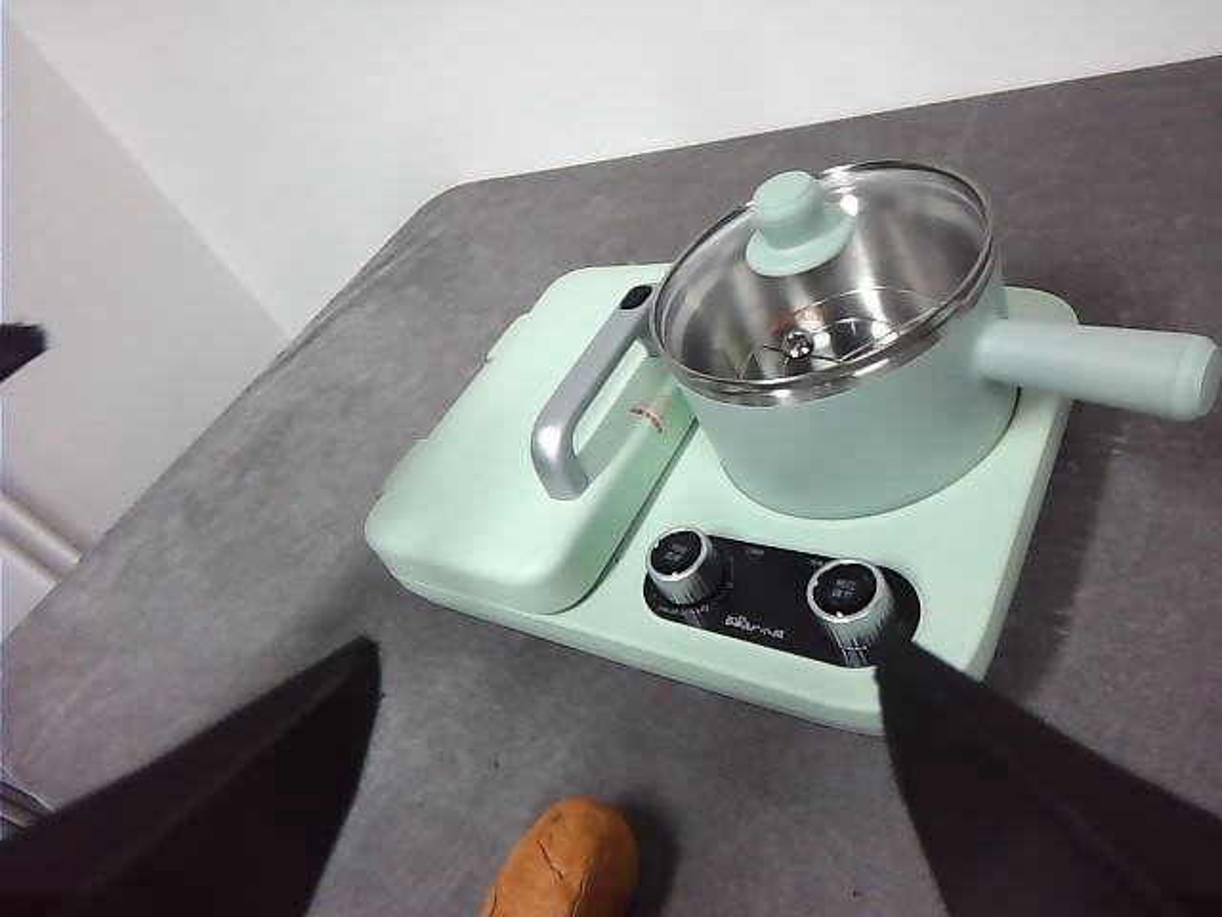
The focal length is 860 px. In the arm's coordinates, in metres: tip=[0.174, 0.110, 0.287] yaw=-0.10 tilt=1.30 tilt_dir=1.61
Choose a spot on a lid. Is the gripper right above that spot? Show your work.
Lid: pixel (829, 281)
Going straight down, the gripper lands: below the image
Gap right in the image ≈ 0.045 m
Gap up in the image ≈ 0.280 m
Image right, in the arm's axes = (cos(yaw), sin(yaw)) = (cos(-0.10), sin(-0.10)) = (0.995, -0.100)
Image up, in the arm's axes = (-sin(yaw), cos(yaw)) = (0.100, 0.995)
Move = gap right × image right + gap up × image up = 0.045 × (0.995, -0.100) + 0.280 × (0.100, 0.995) = (0.073, 0.274) m
New position = tip + move = (0.174, 0.110) + (0.073, 0.274) = (0.247, 0.384) m
Length of the move = √(0.073² + 0.274²) = 0.284 m
Lined up (within 0.02 m)? 0.284 ≥ 0.02, so no
